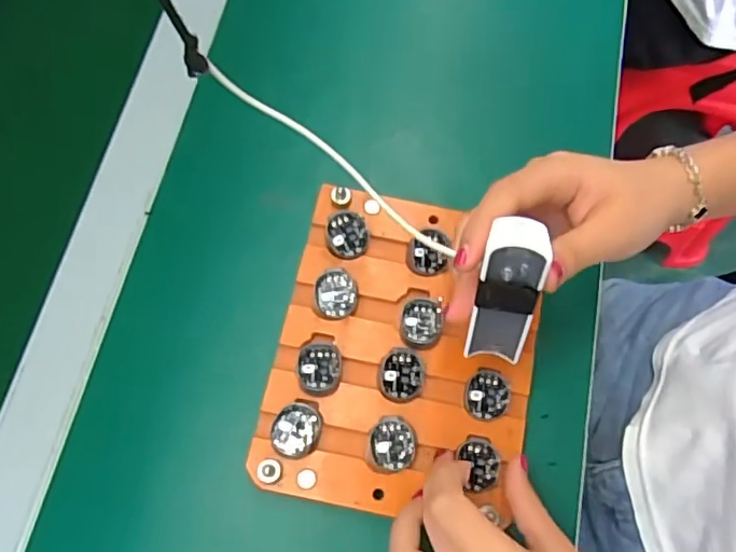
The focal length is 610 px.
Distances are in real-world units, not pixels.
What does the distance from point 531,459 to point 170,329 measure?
0.238 m

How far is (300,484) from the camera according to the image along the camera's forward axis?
0.329m

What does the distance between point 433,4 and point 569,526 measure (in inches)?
19.52

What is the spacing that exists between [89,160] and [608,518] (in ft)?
3.736

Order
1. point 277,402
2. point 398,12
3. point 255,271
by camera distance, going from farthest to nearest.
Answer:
1. point 398,12
2. point 255,271
3. point 277,402

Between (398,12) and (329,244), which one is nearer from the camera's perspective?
(329,244)

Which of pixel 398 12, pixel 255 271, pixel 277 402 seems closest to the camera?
pixel 277 402

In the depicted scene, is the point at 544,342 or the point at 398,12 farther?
the point at 398,12

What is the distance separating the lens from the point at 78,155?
1.210m

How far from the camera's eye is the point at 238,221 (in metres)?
0.420

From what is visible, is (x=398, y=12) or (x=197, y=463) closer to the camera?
(x=197, y=463)

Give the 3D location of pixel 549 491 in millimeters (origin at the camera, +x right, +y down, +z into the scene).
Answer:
(105, 125, 342)

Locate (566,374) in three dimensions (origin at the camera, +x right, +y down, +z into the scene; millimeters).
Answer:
(122, 61, 366)

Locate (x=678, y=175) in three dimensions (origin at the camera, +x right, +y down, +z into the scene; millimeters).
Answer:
(161, -52, 309)

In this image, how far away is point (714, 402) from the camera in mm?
347

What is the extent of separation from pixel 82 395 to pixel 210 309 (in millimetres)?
89

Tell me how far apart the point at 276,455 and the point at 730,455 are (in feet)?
0.837

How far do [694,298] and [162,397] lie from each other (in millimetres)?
404

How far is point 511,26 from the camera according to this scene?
24.49 inches

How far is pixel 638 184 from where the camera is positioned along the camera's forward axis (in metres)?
0.294

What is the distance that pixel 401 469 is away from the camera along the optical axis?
0.333 m

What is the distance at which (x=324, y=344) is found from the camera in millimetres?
358

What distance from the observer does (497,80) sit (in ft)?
2.209
